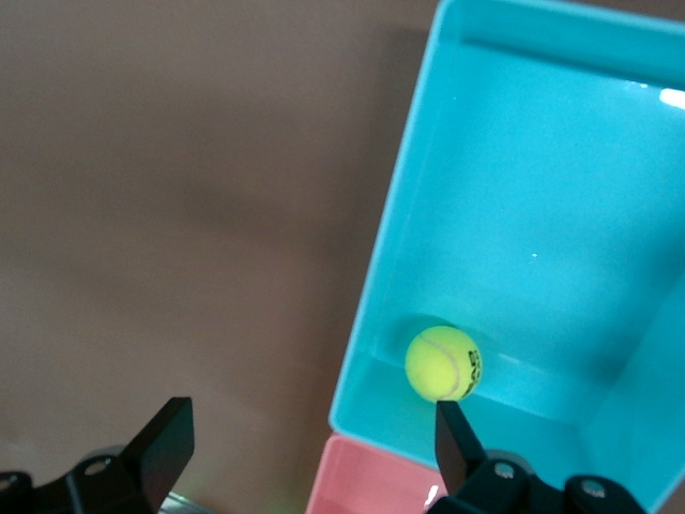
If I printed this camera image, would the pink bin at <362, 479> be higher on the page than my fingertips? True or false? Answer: False
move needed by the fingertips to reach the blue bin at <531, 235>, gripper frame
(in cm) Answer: Right: 16.1 centimetres, up: 5.9 centimetres, forward: 17.3 centimetres
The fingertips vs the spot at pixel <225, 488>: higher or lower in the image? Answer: Higher
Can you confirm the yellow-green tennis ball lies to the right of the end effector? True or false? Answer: True
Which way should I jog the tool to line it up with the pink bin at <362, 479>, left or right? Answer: Right
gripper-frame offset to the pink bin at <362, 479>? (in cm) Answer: Right: 3.3 centimetres, down: 22.7 centimetres, forward: 28.4 centimetres
